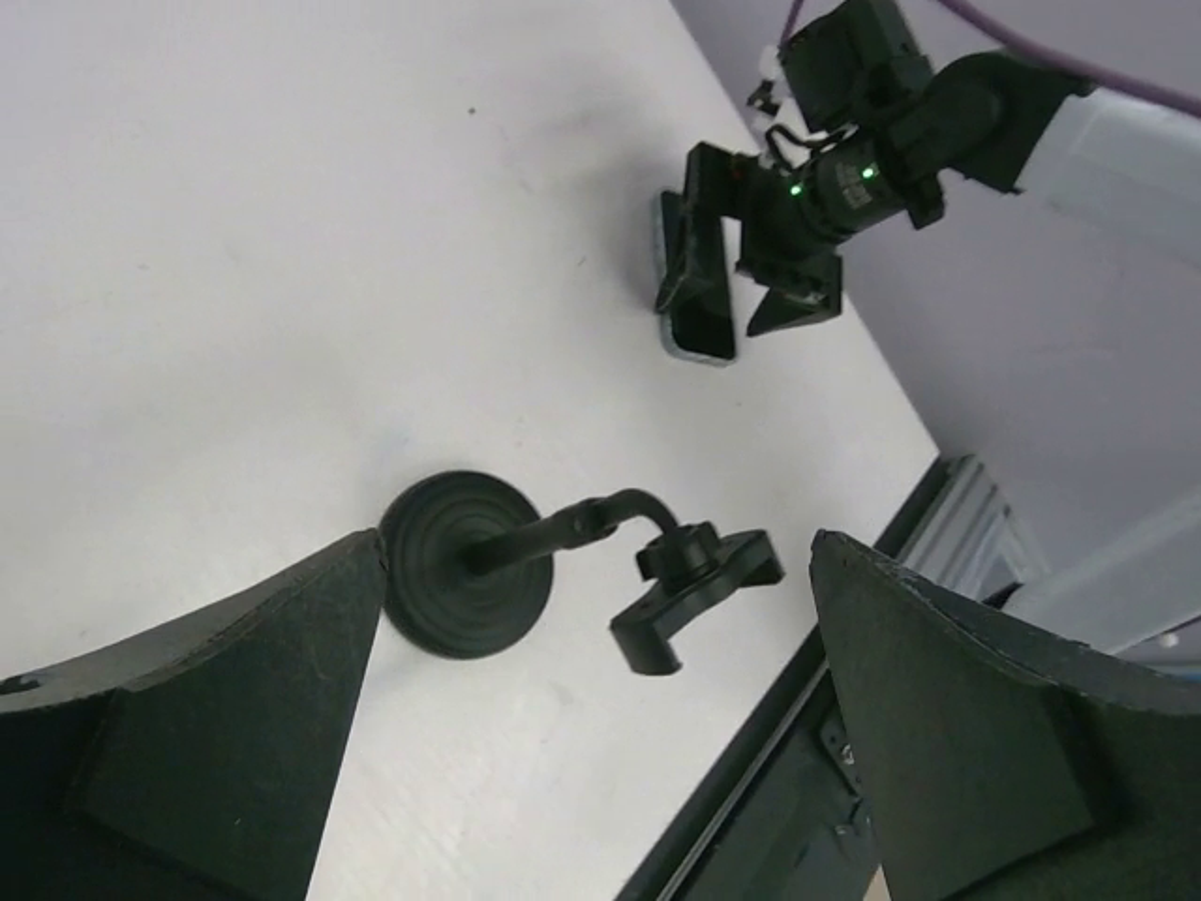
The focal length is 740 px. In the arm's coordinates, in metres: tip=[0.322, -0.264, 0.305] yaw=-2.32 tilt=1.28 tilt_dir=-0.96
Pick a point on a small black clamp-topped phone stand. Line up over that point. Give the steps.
Small black clamp-topped phone stand: at (470, 545)
Where the gripper would land: (287, 647)
Error right in the image ≈ 0.091 m
Error up in the image ≈ 0.061 m
Image right, in the arm's axes = (cos(yaw), sin(yaw)) = (cos(-2.32), sin(-2.32)) = (-0.681, -0.732)
Image up, in the arm's axes = (-sin(yaw), cos(yaw)) = (0.732, -0.681)
Move = error right * image right + error up * image up = 0.091 * (-0.681, -0.732) + 0.061 * (0.732, -0.681) = (-0.017, -0.108) m
Target = tip + move = (0.322, -0.264) + (-0.017, -0.108) = (0.305, -0.372) m
Length of the move = sqrt((-0.017)^2 + (-0.108)^2) = 0.109 m
Already lined up (within 0.02 m)? 0.109 >= 0.02, so no
